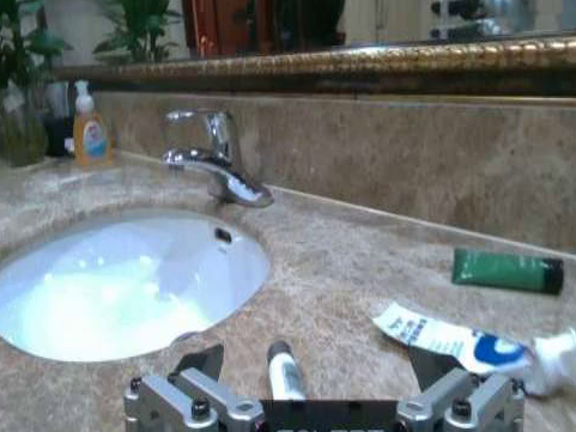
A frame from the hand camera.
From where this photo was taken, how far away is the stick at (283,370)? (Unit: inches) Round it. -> 11 inches
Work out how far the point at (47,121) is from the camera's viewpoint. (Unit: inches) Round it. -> 43 inches
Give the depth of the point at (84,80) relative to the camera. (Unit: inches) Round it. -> 41 inches
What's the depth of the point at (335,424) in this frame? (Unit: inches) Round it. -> 5 inches
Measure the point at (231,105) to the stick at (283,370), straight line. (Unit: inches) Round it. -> 21 inches
